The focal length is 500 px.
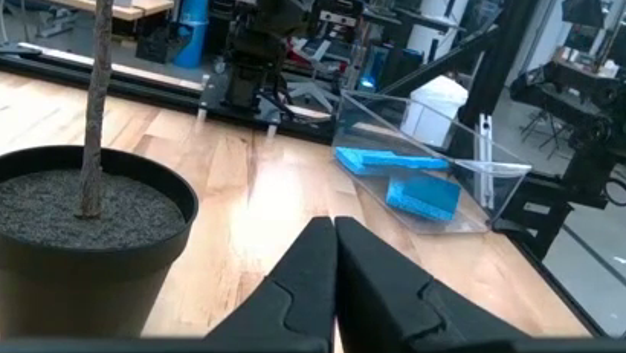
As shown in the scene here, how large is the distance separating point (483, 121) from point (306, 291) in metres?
0.755

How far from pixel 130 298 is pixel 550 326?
39.2 centimetres

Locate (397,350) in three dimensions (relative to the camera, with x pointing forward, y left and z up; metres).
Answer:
(0.063, -0.010, -0.022)

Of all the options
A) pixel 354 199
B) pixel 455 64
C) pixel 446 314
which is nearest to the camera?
pixel 446 314

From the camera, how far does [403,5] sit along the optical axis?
3857 millimetres

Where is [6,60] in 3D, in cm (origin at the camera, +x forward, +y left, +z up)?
(69.0, 44.6, 16.9)

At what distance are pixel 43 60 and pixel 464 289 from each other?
679 mm

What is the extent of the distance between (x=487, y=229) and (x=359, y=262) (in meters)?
0.600

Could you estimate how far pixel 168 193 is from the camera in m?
0.313

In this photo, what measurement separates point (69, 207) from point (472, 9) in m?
4.633

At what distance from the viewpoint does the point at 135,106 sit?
0.705 metres

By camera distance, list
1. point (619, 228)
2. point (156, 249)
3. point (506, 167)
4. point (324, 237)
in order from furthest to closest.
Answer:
1. point (619, 228)
2. point (506, 167)
3. point (156, 249)
4. point (324, 237)

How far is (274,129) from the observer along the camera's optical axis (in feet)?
2.454

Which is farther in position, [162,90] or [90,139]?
[162,90]

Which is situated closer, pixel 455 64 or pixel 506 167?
pixel 506 167

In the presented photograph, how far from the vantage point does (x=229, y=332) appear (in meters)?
0.061

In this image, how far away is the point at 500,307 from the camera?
0.479m

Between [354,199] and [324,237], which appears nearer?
[324,237]

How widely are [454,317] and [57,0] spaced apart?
2022 mm

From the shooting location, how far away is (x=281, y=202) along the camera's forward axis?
0.551m

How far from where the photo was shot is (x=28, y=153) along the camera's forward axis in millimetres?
293

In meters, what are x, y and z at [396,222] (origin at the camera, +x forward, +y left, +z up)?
(0.589, -0.097, -0.053)

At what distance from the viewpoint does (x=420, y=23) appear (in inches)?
142.30
